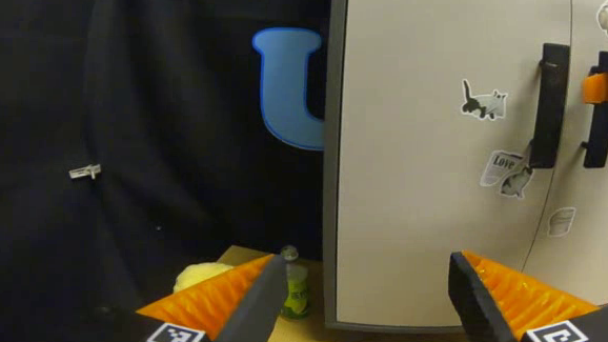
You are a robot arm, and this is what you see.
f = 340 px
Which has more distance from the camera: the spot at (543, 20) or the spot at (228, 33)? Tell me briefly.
Probably the spot at (228, 33).

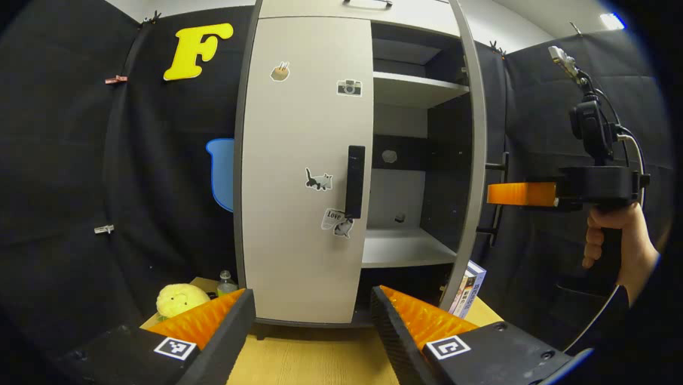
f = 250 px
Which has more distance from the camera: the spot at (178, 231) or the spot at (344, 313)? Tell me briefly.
Probably the spot at (178, 231).

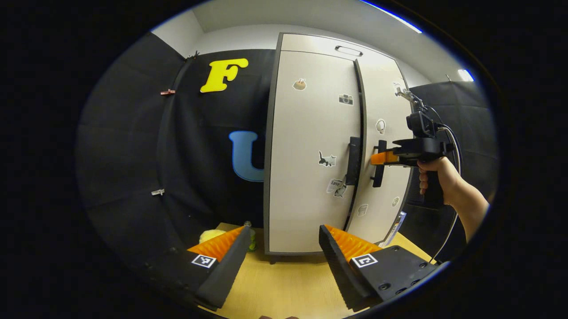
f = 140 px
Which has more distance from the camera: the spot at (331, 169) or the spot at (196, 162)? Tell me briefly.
Probably the spot at (196, 162).

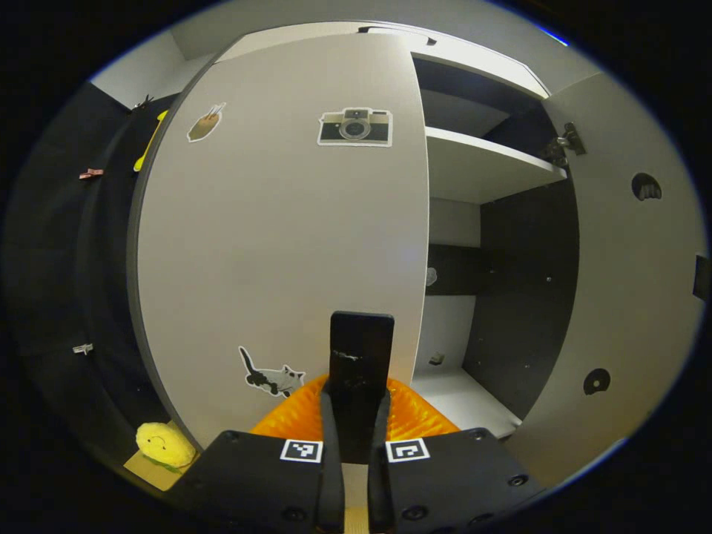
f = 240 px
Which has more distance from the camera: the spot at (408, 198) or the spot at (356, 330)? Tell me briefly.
Probably the spot at (408, 198).

